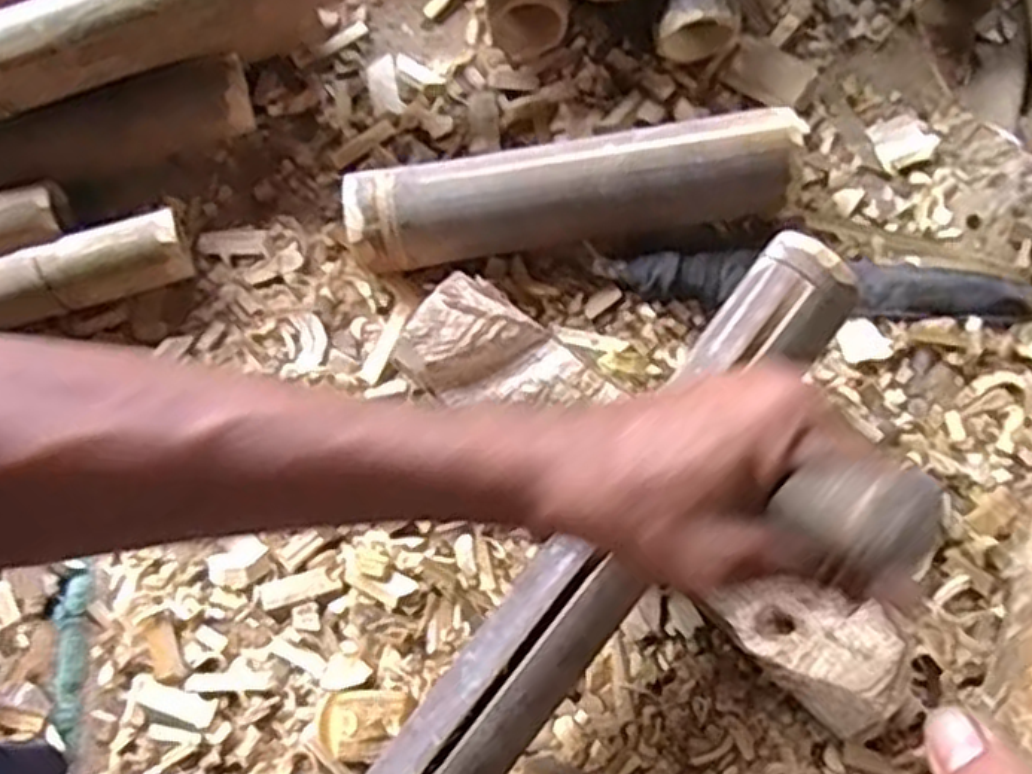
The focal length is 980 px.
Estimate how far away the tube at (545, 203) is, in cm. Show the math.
Edge pixels: (344, 232), (797, 158)
Actual size ≈ 28.0 cm
Apparent size = √((797 - 344)² + (232 - 158)²) = 459 px
Depth = focal length × actual size / apparent size = 980 × 28.0 / 459 = 59.8 cm
